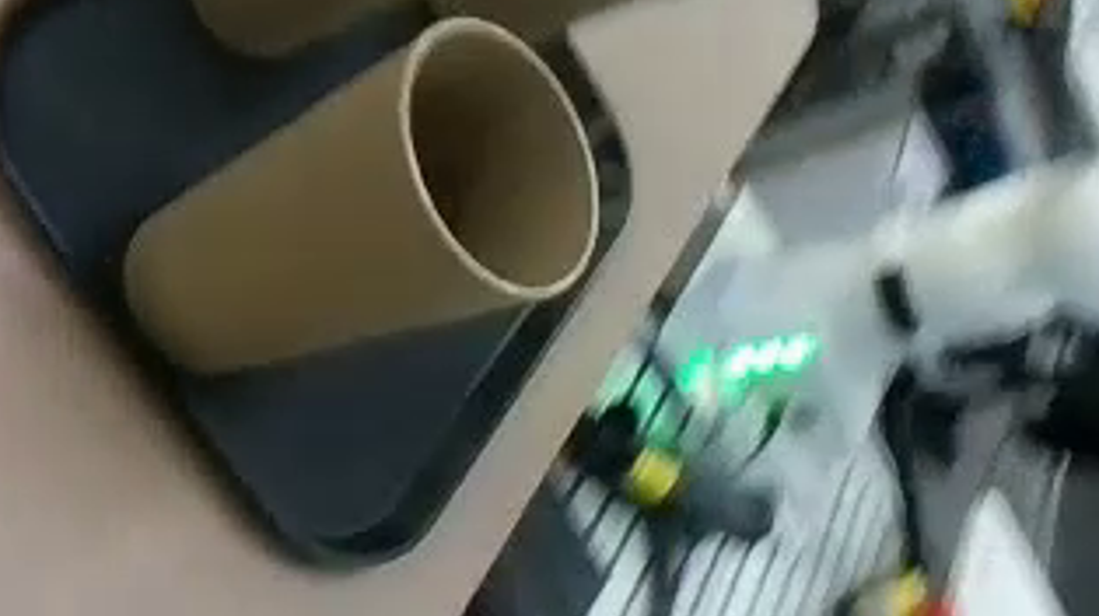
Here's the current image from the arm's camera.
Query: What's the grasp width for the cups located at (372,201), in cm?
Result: Best guess: 7.5 centimeters.
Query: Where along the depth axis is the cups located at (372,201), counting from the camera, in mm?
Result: The cups located at (372,201) sits about 345 millimeters away.
